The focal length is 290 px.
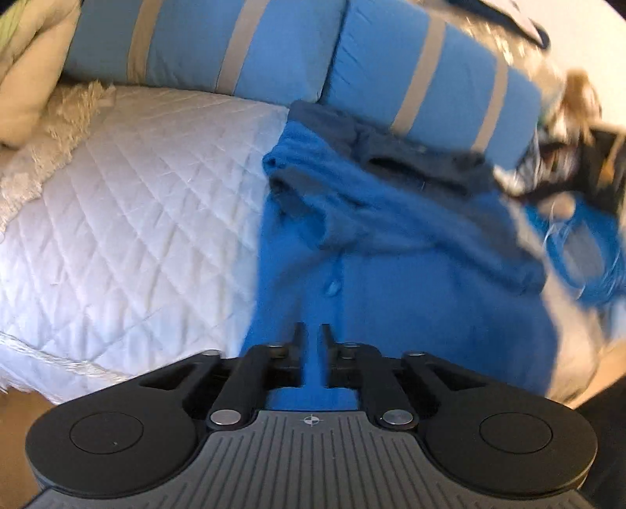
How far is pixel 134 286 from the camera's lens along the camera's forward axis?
208 millimetres

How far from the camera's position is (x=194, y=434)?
0.052 metres

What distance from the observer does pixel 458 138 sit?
0.628 meters

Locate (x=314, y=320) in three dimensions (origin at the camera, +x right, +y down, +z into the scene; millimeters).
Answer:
(0, 43, 245)

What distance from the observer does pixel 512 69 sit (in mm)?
530

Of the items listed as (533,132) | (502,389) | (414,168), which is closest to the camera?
(502,389)

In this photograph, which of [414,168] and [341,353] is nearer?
[341,353]

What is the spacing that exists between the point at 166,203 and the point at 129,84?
399 mm

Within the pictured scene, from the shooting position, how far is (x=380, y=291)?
0.984 ft

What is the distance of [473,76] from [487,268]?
0.498 metres

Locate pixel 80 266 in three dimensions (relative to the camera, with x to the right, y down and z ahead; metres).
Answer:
(-0.198, -0.002, 0.191)

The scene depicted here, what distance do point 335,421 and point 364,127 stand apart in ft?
1.593

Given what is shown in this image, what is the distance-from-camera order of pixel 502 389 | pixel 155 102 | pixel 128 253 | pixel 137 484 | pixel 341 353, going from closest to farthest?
pixel 137 484, pixel 502 389, pixel 341 353, pixel 128 253, pixel 155 102

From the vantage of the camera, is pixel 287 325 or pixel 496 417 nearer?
pixel 496 417

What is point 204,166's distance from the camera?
1.053 ft

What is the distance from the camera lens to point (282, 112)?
0.494 metres

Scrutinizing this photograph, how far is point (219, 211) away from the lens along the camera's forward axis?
28.6 cm

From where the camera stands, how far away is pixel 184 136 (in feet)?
1.116

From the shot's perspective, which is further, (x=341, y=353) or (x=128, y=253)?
(x=128, y=253)

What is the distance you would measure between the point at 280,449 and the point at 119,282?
21.8 cm

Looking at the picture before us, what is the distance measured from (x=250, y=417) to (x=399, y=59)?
688 millimetres

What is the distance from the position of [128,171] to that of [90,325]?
0.177m

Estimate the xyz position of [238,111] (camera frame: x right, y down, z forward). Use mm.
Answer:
(-130, -270, 441)
